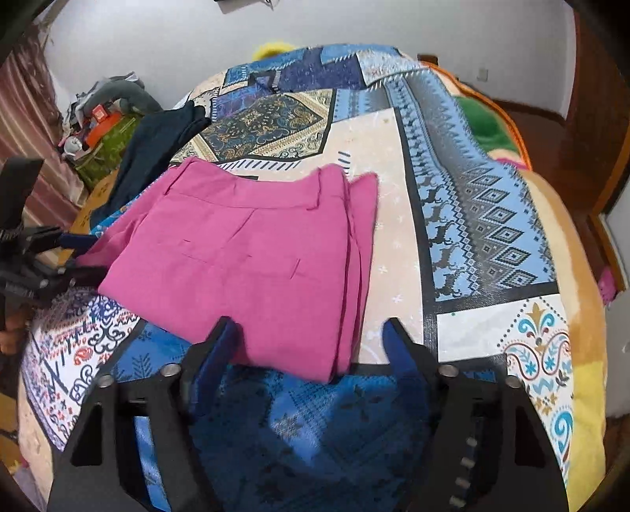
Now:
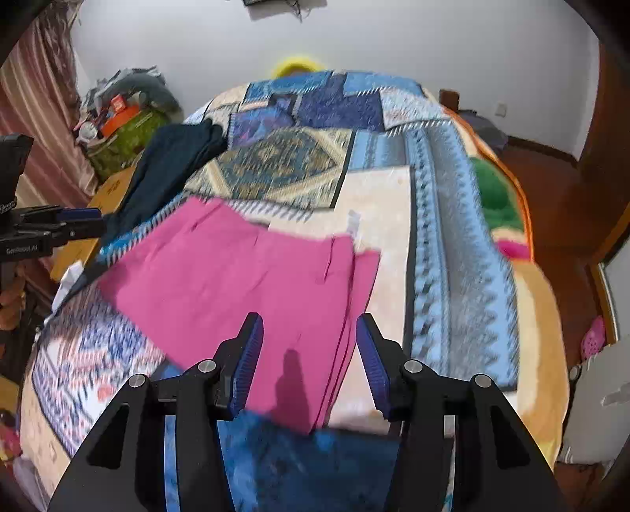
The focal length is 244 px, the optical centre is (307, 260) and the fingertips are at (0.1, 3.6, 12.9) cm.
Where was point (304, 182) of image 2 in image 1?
[290, 136]
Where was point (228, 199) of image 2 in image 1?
[215, 163]
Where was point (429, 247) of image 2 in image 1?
[426, 167]
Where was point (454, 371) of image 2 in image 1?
[484, 273]
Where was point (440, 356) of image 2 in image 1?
[464, 258]
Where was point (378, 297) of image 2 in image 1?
[382, 213]
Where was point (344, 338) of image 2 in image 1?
[352, 257]
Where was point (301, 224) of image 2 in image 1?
[291, 171]
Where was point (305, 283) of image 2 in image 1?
[298, 214]
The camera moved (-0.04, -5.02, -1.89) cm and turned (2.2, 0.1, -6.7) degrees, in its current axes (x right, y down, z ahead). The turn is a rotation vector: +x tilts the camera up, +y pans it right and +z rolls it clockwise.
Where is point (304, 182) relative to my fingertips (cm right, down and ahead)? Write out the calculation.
In image 1: (290, 136)
Lens distortion: too large to triangulate
Depth ≈ 32.5 cm
Right of the camera ≈ -0.4 cm
Down from the camera ≈ -10.8 cm
From the fingertips = (right, down, depth) − fingertips = (-0.4, -10.8, 32.5) − (0.1, 3.6, 12.9) = (-0.5, -14.4, 19.6) cm
If I closed now, would that point be between the fingertips? no
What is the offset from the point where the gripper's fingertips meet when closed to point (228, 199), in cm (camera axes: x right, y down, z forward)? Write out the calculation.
In image 1: (215, 163)
Lens distortion: too large to triangulate
Depth ≈ 32.5 cm
Right of the camera ≈ -11.2 cm
Down from the camera ≈ -8.6 cm
From the fingertips = (right, down, depth) − fingertips = (-11.2, -8.6, 32.5) − (0.1, 3.6, 12.9) = (-11.3, -12.2, 19.6) cm
If I closed now, would that point be between the fingertips? no
